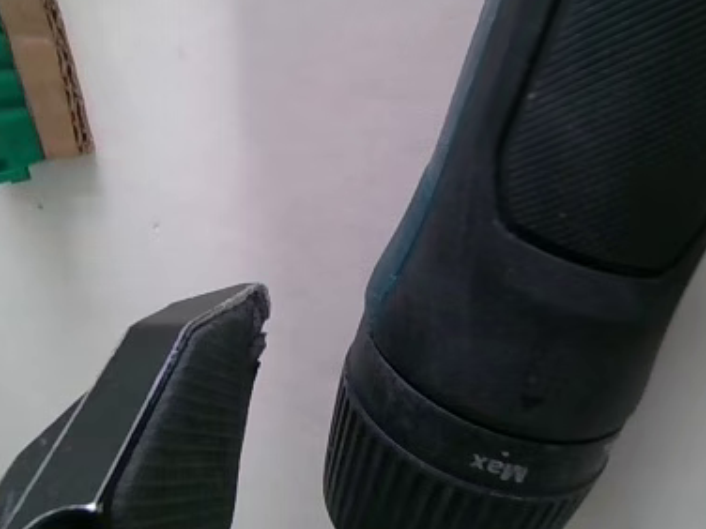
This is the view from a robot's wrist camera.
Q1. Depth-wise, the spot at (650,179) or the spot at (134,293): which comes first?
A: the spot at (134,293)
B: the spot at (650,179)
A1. B: the spot at (650,179)

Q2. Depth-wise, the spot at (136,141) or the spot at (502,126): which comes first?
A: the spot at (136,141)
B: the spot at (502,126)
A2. B: the spot at (502,126)

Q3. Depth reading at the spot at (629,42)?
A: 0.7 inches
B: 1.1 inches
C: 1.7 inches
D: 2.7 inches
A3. D: 2.7 inches

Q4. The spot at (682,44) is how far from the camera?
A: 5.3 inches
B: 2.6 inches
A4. B: 2.6 inches

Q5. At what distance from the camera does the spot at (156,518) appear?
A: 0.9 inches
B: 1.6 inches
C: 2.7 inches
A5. C: 2.7 inches

